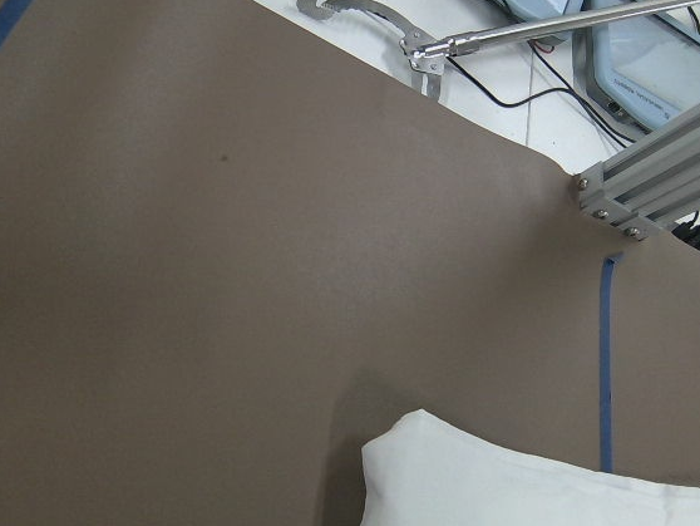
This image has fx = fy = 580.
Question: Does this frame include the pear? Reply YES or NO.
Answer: NO

